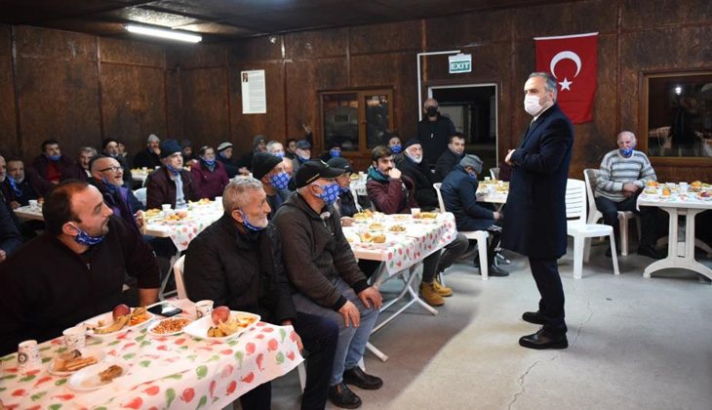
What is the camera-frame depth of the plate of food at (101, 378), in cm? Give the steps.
Edges: (68, 386), (126, 364)
Real size across the line of sight ≈ 20.2 cm
Size in pixels = √((126 − 68)² + (386 − 364)²) = 62 px
Focal length ≈ 580 px
Distance = focal length × real size ÷ size in pixels = 580 × 20.2 ÷ 62 = 189.0 cm
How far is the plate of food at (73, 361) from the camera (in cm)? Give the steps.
Edges: (47, 371), (102, 350)
Real size across the line of sight ≈ 20.2 cm
Size in pixels = √((102 − 47)² + (371 − 350)²) = 59 px
Distance = focal length × real size ÷ size in pixels = 580 × 20.2 ÷ 59 = 198.6 cm
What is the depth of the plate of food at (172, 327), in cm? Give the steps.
Edges: (148, 329), (190, 322)
Real size across the line of sight ≈ 16.7 cm
Size in pixels = √((190 − 148)² + (329 − 322)²) = 43 px
Distance = focal length × real size ÷ size in pixels = 580 × 16.7 ÷ 43 = 225.3 cm
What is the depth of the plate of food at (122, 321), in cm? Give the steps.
Edges: (85, 332), (150, 306)
Real size across the line of sight ≈ 28.4 cm
Size in pixels = √((150 − 85)² + (332 − 306)²) = 70 px
Distance = focal length × real size ÷ size in pixels = 580 × 28.4 ÷ 70 = 235.3 cm
